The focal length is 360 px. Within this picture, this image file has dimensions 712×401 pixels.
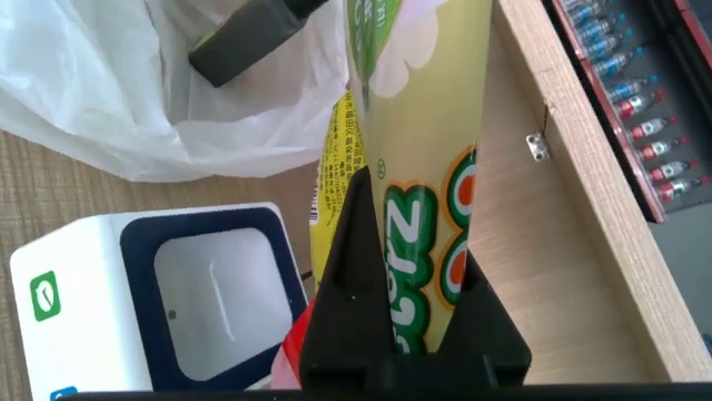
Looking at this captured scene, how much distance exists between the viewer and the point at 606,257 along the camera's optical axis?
290 millimetres

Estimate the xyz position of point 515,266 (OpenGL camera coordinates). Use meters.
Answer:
(0.174, -0.073, -0.384)

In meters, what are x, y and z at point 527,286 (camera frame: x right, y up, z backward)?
(0.184, -0.092, -0.376)

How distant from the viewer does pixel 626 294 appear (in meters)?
0.274

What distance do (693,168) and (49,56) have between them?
6.967 ft

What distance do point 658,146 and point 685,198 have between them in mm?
253

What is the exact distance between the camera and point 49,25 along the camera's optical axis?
0.426 ft

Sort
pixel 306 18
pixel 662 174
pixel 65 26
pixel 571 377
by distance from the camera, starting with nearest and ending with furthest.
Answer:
pixel 65 26 < pixel 306 18 < pixel 571 377 < pixel 662 174

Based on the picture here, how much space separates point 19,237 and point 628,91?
2.082 metres

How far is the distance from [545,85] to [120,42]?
0.283 metres

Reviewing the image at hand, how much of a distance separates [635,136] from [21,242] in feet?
6.727

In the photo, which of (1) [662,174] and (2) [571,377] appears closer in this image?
(2) [571,377]

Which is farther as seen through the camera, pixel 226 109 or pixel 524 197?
pixel 524 197

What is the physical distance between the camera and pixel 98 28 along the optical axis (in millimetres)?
138

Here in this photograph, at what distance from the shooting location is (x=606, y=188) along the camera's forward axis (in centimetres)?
26.2

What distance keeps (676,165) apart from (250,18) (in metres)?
1.980

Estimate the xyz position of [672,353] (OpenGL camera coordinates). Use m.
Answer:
(0.219, -0.106, -0.243)

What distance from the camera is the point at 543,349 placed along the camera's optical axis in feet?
1.196

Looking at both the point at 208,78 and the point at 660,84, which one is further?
the point at 660,84

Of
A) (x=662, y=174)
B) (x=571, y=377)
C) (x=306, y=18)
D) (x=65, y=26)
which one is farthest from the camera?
(x=662, y=174)

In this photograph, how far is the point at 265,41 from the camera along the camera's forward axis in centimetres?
26.4

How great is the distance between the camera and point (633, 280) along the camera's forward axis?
253 mm

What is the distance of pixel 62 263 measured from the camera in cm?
13.1
